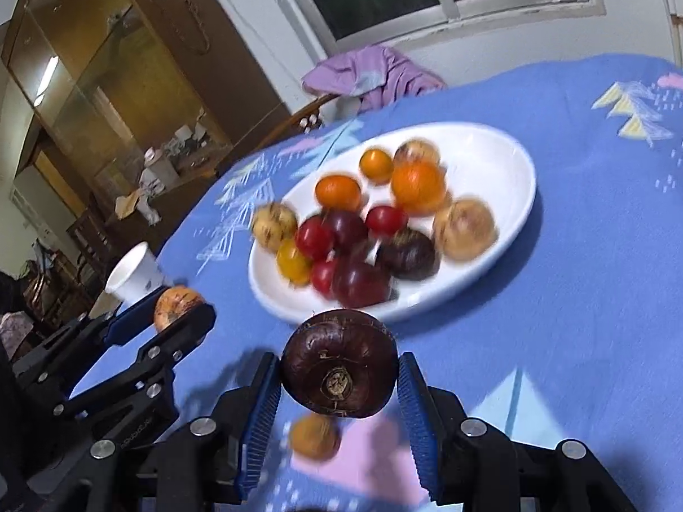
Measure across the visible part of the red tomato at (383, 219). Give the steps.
Physical size ≈ 3.3 cm
Endpoints: (365, 219), (407, 221)
Size in pixels = √((407 − 365)² + (221 − 219)²) = 42 px
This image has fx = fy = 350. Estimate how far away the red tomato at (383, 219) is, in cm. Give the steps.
Distance from the camera = focal length × physical size / size in pixels = 350 × 3.3 / 42 = 27.5 cm
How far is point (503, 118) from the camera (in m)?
0.342
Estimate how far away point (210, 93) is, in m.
1.064
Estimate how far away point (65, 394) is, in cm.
13.7
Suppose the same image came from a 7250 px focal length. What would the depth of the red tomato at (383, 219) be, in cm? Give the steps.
Distance from the camera = focal length × physical size / size in pixels = 7250 × 3.3 / 42 = 569.6 cm
